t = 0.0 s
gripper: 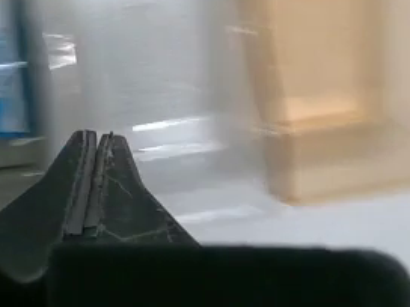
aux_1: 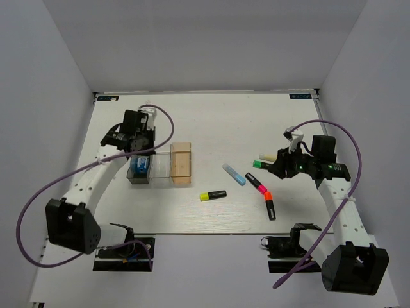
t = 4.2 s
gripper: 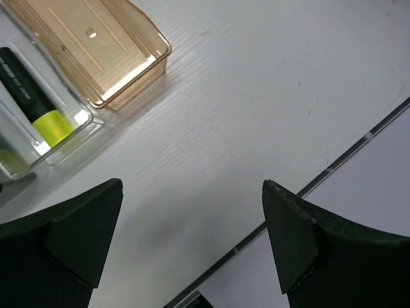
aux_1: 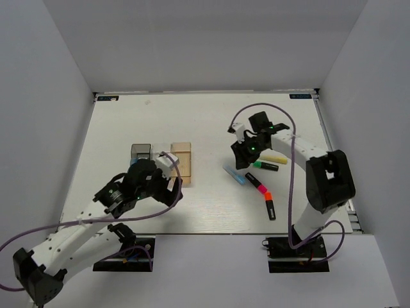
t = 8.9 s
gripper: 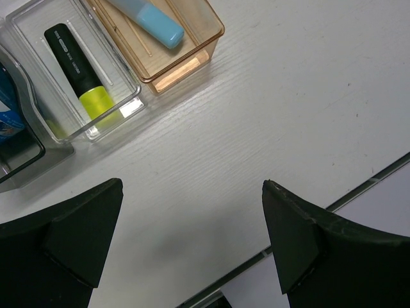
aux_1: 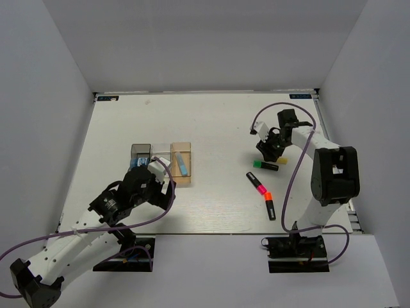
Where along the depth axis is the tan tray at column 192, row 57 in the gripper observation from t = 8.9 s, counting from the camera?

I'd estimate 20.2 cm.

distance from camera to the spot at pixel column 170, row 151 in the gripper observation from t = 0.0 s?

30.9 cm or so.

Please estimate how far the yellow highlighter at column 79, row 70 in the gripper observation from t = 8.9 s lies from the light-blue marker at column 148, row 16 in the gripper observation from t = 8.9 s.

Roughly 8.5 cm in a straight line.

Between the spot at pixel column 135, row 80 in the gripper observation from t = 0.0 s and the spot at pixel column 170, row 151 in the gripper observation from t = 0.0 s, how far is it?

Around 4.3 cm.

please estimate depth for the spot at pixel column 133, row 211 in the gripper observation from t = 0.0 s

Somewhere near 9.4 cm.

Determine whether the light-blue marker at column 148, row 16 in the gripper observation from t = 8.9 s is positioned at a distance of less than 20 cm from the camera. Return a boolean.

False

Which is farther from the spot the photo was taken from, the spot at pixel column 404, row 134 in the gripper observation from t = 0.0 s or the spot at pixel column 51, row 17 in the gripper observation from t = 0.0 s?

The spot at pixel column 404, row 134 in the gripper observation from t = 0.0 s is the farther one.

